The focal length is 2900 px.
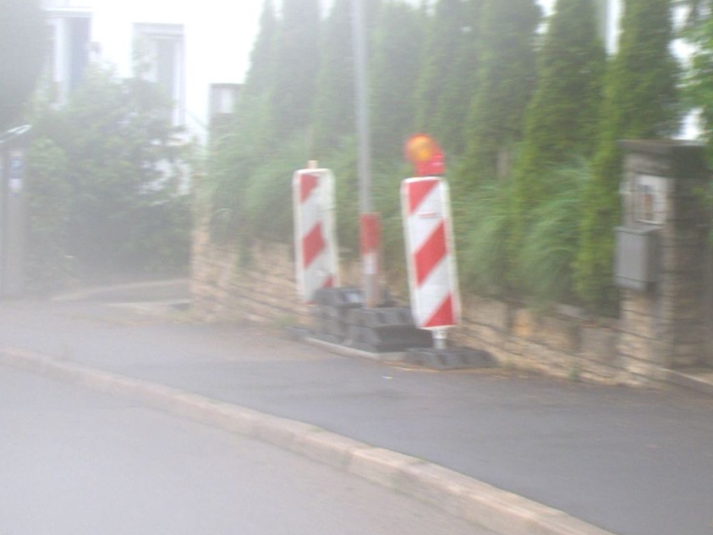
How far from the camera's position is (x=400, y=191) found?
71.0 feet

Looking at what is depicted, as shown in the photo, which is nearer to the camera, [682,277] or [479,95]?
[682,277]

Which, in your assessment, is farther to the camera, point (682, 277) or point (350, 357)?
point (350, 357)

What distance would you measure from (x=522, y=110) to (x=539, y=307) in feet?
4.79

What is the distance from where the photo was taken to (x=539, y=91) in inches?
779

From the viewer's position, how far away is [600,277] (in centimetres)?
1815

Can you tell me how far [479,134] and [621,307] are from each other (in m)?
3.58

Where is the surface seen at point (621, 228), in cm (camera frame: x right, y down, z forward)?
(162, -23, 1775)

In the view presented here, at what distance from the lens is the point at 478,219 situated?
2030 cm

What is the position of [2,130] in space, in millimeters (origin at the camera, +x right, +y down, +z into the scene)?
(-3952, -1520, 32391)

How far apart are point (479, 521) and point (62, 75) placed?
67.5 feet

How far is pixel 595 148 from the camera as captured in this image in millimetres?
18627

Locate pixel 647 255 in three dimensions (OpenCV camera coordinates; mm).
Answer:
(1756, -75, 17468)

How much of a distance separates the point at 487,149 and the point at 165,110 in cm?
1154

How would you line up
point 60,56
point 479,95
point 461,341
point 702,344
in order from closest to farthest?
1. point 702,344
2. point 461,341
3. point 479,95
4. point 60,56

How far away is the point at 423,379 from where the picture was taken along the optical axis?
783 inches

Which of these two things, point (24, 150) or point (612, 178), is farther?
point (24, 150)

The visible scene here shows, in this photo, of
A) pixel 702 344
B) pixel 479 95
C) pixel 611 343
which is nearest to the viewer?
pixel 702 344

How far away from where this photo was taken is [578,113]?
61.3 ft

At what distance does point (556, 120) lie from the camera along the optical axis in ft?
65.6

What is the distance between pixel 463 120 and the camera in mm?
21007

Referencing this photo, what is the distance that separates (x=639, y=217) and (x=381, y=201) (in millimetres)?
4768

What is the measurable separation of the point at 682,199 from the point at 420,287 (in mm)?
4815
